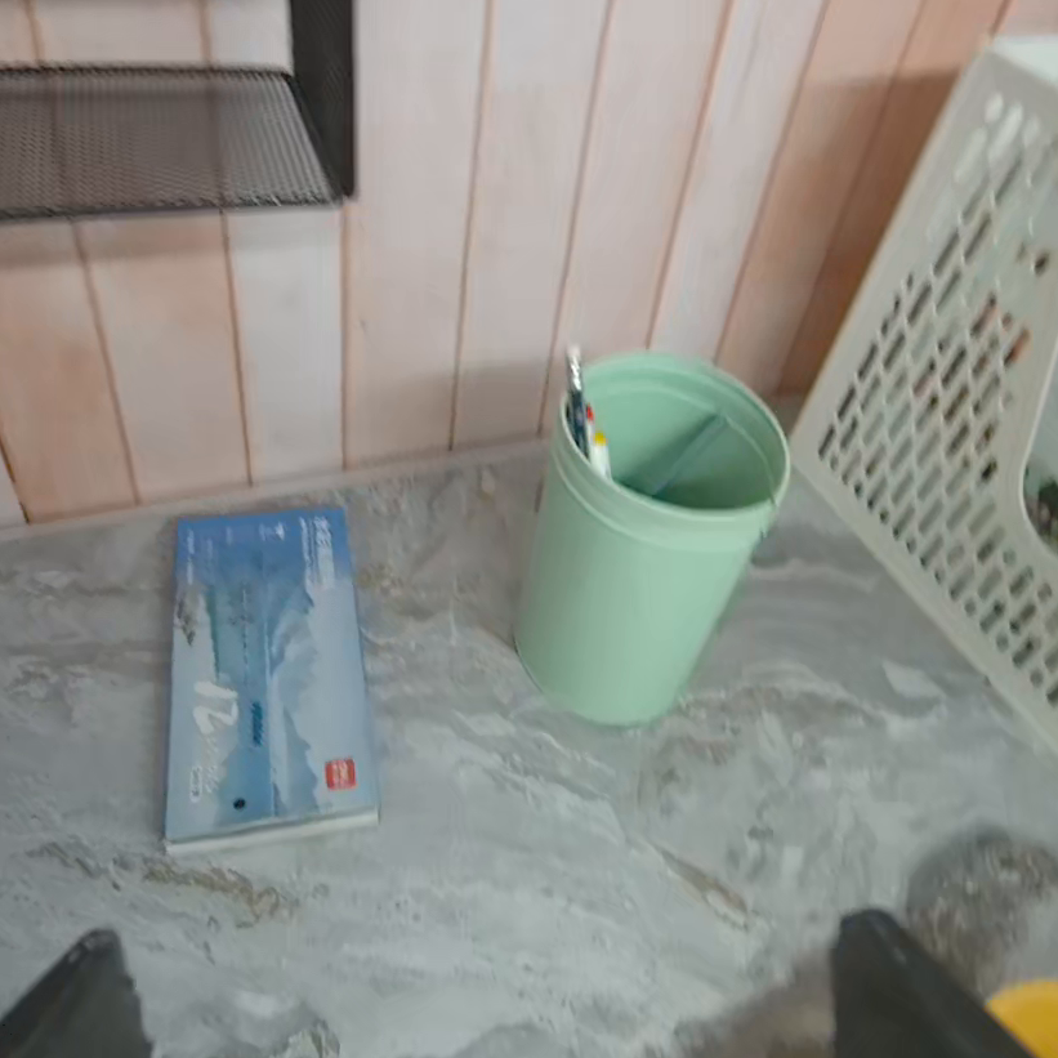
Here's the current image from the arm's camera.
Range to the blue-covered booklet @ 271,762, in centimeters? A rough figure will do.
41 centimeters

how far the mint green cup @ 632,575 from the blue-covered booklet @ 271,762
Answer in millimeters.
188 millimeters

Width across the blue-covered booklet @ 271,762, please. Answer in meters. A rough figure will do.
0.09 meters

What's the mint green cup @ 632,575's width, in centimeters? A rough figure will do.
9 centimeters

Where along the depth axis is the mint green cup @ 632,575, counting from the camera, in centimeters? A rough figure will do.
38 centimeters

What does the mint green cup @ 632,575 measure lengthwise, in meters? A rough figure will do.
0.18 meters

